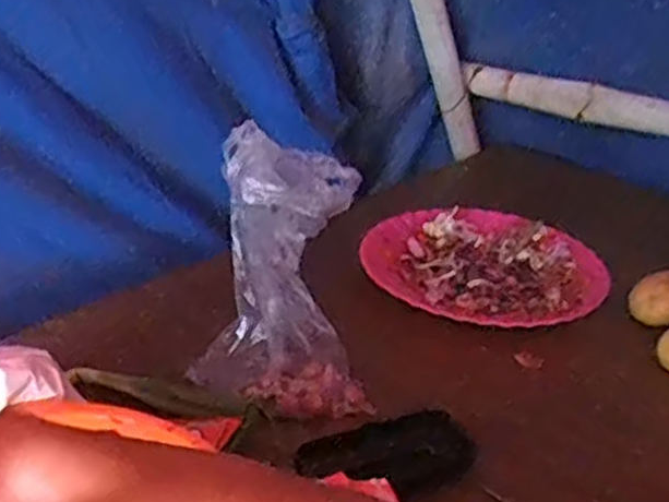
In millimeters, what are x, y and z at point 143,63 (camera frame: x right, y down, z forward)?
(-189, -186, 838)

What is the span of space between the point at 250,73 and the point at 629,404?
20.52 inches

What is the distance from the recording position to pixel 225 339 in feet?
1.86

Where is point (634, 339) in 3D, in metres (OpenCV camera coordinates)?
(0.248, 0.073, 0.675)

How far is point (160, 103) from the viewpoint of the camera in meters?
0.86

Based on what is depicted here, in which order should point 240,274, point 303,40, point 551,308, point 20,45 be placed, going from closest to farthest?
point 240,274 → point 551,308 → point 20,45 → point 303,40

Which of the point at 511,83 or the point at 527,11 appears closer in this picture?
the point at 511,83

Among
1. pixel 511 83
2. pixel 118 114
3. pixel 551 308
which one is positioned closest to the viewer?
pixel 551 308

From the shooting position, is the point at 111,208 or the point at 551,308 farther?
the point at 111,208

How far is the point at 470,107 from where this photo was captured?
1.09 meters

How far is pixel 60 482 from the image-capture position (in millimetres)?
192

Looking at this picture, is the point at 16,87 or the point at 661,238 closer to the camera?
the point at 16,87

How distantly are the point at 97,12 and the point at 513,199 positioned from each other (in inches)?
25.47

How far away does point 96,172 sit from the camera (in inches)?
33.44

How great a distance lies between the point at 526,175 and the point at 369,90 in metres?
0.26

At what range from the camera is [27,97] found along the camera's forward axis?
784 mm

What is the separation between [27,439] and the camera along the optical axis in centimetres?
20.0

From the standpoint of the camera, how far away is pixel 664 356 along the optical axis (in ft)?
2.17

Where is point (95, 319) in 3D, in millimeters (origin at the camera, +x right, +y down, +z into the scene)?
(-193, 55, 677)

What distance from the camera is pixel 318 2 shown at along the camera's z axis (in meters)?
0.95

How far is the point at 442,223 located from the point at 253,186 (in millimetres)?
379

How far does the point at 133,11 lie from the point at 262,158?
42.1 centimetres

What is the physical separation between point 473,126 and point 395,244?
0.40m
